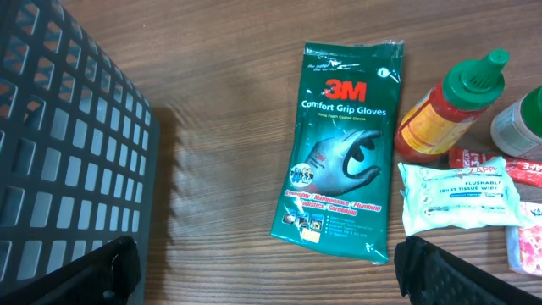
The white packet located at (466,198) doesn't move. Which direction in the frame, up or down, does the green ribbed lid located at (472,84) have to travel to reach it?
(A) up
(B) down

B

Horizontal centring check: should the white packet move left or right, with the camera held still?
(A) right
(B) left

B

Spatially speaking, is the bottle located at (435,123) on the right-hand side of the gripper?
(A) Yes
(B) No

A

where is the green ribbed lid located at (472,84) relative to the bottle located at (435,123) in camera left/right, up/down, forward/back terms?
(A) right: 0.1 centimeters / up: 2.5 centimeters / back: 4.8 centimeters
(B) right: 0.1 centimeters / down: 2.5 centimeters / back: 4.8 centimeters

A

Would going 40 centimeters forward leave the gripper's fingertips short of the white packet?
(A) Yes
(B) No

B

